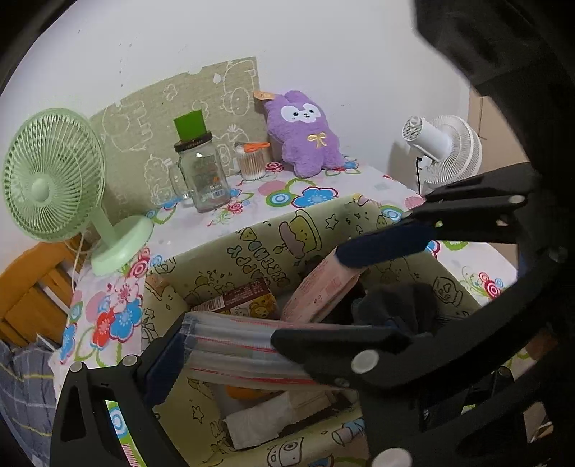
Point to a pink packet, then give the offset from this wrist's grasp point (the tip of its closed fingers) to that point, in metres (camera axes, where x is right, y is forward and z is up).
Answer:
(316, 287), offset (0.019, 0.022, 0.009)

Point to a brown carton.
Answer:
(244, 298)

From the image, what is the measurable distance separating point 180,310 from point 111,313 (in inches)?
7.84

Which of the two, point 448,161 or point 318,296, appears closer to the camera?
point 318,296

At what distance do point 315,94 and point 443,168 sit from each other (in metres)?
0.446

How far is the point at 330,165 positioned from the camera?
1.437 ft

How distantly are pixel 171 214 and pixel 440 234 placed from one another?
0.464m

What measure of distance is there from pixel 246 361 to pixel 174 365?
31 millimetres

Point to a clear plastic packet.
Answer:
(244, 353)

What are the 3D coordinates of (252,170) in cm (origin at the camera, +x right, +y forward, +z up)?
(-7.9, 44.8, 17.4)

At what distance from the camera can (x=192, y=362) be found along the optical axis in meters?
0.082

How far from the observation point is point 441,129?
519 mm

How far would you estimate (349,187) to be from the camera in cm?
38.5

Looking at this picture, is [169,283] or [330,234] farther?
[330,234]

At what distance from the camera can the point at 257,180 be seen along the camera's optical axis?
1.502ft

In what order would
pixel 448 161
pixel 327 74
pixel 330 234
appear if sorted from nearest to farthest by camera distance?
pixel 330 234 < pixel 327 74 < pixel 448 161

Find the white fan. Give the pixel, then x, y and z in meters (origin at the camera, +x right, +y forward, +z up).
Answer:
[446,151], at (0.489, 0.511, 0.312)

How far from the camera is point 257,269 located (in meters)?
0.186

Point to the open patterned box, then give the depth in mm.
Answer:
[251,234], 168 mm

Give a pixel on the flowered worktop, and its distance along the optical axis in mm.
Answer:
(251,212), 367 mm

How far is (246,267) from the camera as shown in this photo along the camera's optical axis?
180mm

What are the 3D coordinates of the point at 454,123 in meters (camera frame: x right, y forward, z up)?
(0.534, 0.474, 0.415)

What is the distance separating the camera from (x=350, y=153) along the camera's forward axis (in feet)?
2.037
